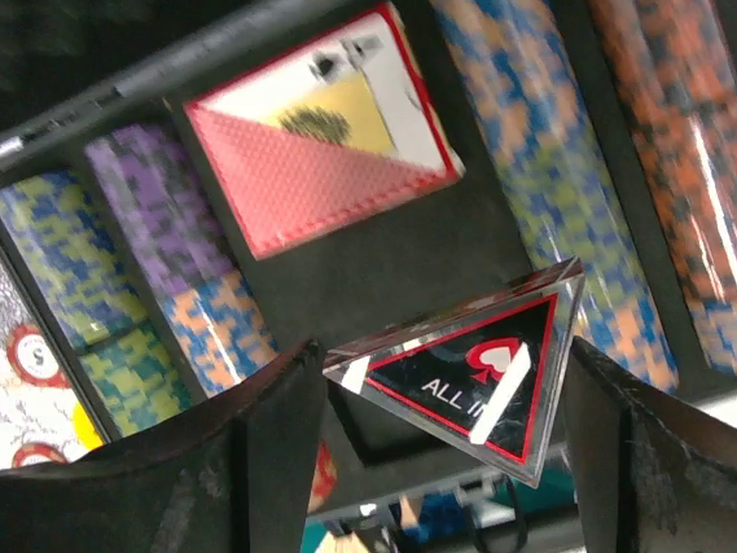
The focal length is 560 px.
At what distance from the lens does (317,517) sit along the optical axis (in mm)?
268

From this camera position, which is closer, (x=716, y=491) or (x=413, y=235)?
(x=716, y=491)

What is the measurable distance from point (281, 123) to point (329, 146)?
0.02 meters

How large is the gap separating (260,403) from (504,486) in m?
0.20

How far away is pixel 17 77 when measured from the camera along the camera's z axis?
0.789 feet

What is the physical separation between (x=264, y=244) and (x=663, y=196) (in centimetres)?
15.5

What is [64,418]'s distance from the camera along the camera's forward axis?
36.2cm

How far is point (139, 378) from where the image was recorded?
260 millimetres

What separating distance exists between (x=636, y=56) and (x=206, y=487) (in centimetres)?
18.3

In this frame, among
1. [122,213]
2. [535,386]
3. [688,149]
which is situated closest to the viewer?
[535,386]

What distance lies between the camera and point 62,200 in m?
0.25

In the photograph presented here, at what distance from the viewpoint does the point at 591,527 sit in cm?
10.9

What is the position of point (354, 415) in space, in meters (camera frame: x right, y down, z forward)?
(-0.006, 0.064, 0.261)

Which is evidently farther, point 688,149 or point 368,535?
point 368,535

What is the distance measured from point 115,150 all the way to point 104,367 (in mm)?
95

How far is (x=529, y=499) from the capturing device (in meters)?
0.27

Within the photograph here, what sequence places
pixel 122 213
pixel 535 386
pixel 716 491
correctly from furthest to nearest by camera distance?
pixel 122 213
pixel 535 386
pixel 716 491

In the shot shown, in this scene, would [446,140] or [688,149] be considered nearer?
[688,149]

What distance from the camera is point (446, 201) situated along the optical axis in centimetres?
21.7

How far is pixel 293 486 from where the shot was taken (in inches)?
4.61

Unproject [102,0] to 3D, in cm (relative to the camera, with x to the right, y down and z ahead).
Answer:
(-9.5, -10.0, 21.6)

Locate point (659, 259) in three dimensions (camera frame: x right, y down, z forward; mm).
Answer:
(110, -6, 199)

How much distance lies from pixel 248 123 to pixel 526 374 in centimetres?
14.7
